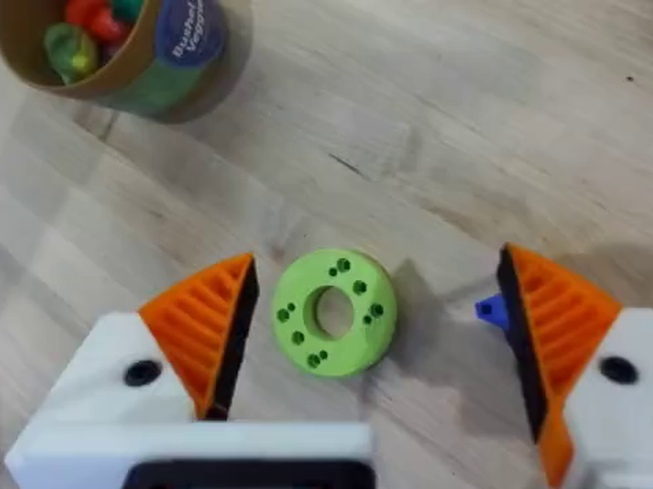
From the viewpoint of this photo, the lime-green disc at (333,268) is 35.0 cm away.
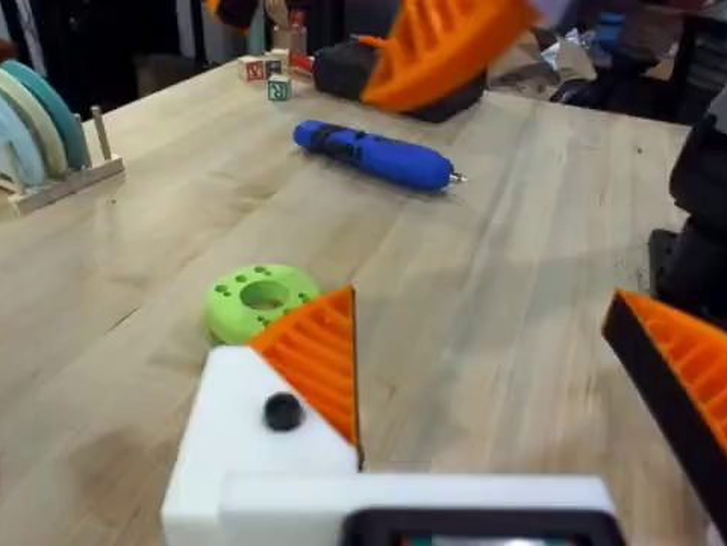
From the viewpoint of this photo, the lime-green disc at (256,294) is 43.3 cm away.
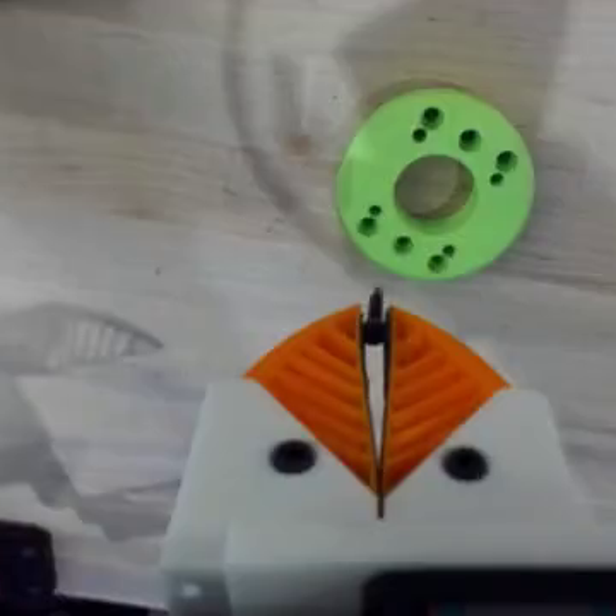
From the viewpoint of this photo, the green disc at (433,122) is 27.6 cm away.
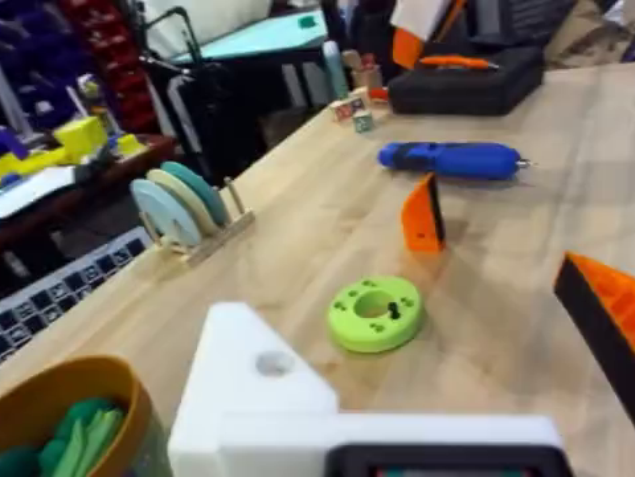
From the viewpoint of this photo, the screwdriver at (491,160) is 58.6 cm away.
